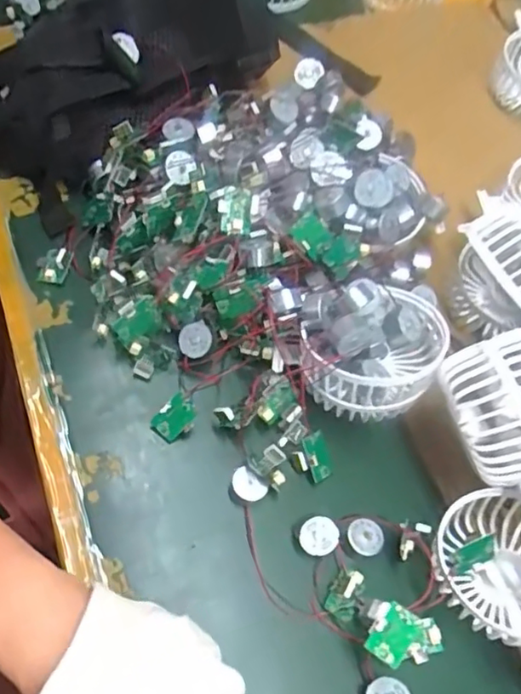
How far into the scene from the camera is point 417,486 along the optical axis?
15.67 inches

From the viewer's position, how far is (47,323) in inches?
16.23

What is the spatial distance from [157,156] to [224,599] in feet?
1.009

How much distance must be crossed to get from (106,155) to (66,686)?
1.178 feet

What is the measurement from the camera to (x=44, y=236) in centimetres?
44.2

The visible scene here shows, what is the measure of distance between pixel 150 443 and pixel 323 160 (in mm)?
235

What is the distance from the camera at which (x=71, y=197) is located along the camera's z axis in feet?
1.543

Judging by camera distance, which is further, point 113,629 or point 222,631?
point 222,631

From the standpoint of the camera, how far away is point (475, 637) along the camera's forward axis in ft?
1.164

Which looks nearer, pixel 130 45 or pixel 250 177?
pixel 250 177

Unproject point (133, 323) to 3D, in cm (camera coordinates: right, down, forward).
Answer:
(-8.6, -1.4, 39.3)

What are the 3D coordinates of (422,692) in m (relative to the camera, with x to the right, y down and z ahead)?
(0.092, 0.201, 0.339)

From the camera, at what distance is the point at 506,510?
0.391 m

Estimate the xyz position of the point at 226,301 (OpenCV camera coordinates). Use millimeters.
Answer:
(-25, -28, 401)

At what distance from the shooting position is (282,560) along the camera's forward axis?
365mm

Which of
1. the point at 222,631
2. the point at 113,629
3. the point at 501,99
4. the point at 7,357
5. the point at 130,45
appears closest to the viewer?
the point at 113,629

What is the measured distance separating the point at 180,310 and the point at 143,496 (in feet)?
0.426

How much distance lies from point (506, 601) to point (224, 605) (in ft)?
0.541

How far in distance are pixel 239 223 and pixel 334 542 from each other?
210 mm

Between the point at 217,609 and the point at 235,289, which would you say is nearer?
the point at 217,609

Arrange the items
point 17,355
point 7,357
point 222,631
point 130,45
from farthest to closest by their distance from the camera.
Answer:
point 7,357
point 130,45
point 17,355
point 222,631

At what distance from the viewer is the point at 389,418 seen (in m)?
0.411

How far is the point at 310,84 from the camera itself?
0.564 meters
